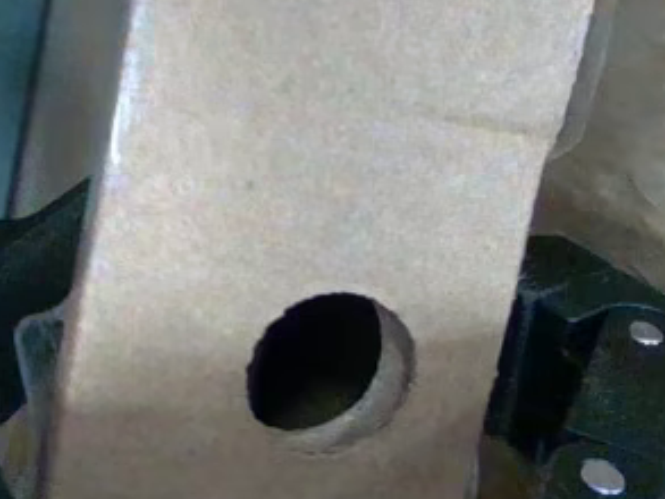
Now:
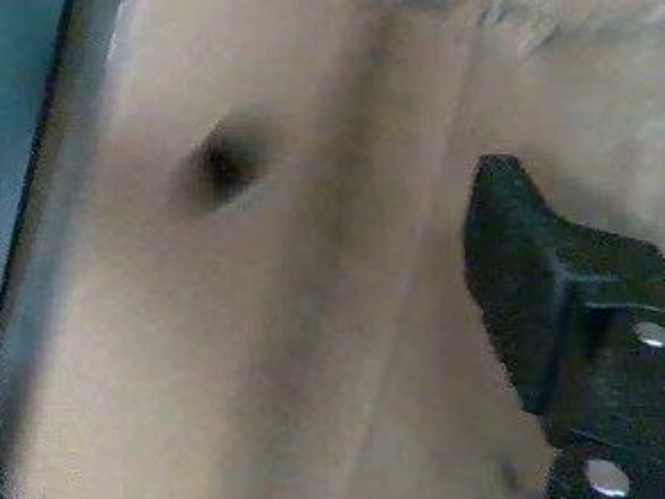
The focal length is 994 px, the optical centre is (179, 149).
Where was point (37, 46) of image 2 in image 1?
out of view
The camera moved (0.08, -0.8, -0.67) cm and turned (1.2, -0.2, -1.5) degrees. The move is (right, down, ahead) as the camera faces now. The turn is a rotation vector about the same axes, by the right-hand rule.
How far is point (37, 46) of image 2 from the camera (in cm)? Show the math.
In image 1: out of view, so can't triangulate
Depth by eye ≈ 28.7 cm
